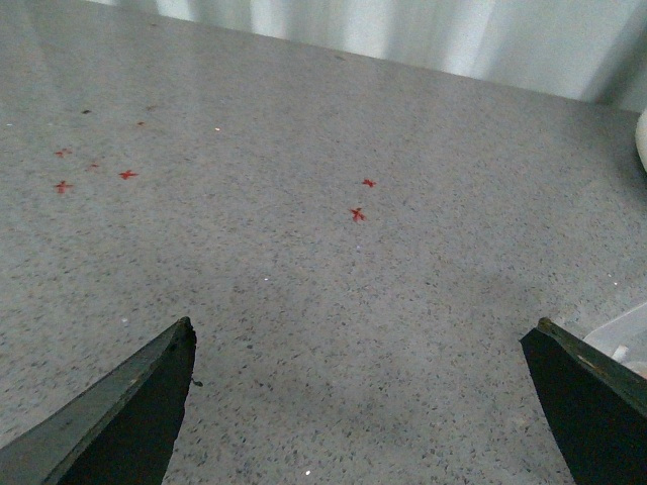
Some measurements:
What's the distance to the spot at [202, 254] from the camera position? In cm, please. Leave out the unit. 30.9
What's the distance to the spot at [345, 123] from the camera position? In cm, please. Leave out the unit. 46.6
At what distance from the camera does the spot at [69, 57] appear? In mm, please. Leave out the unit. 522
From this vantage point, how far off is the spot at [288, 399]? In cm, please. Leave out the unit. 23.7
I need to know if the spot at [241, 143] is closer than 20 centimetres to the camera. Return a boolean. false
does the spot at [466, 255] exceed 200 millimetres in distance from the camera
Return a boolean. true
